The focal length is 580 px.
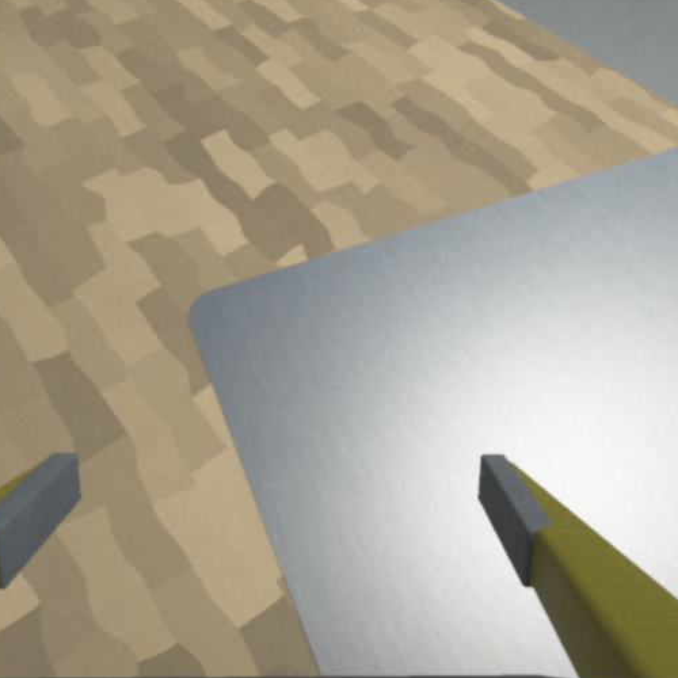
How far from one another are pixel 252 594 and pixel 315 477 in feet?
0.15

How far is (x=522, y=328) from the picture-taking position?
0.27 m

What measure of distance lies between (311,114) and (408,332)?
0.17 meters

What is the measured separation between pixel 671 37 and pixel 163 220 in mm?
2111

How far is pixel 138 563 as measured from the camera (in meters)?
0.21

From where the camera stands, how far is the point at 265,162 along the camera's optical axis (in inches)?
12.88

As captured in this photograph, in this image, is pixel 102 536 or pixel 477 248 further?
pixel 477 248

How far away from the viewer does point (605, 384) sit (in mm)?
255

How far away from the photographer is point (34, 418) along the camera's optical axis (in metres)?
0.23

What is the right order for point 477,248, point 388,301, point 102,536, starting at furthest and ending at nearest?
point 477,248 → point 388,301 → point 102,536

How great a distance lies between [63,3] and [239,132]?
19.7 cm

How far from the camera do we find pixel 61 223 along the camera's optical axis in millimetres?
294

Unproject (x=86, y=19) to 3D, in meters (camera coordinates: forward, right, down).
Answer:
(0.402, -0.177, -0.224)

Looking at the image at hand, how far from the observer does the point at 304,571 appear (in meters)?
0.21

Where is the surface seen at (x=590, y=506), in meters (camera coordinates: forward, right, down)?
(0.224, 0.097, 0.064)

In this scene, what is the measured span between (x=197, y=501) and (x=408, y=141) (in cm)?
23.7

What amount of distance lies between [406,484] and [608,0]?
2274 mm

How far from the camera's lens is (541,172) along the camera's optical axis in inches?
13.10

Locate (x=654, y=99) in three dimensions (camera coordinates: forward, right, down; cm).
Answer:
(37.9, 20.9, -15.9)

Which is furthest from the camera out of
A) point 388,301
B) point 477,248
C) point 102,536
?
point 477,248

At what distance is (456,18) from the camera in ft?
1.40

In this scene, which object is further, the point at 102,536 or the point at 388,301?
the point at 388,301

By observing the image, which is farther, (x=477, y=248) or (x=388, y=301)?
(x=477, y=248)
